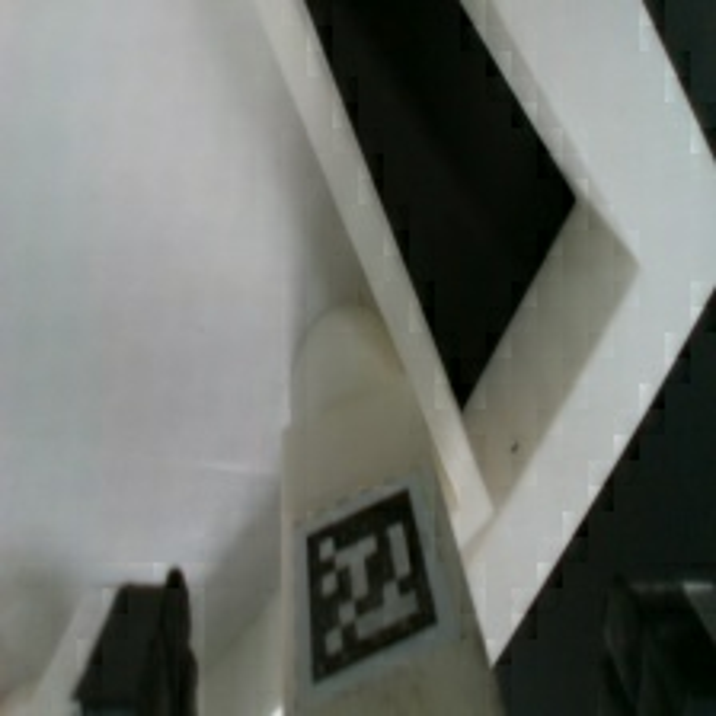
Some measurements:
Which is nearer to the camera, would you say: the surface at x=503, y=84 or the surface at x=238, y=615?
the surface at x=503, y=84

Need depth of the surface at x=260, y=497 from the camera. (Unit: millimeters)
146 millimeters

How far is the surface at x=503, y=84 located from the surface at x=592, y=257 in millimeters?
33 millimeters

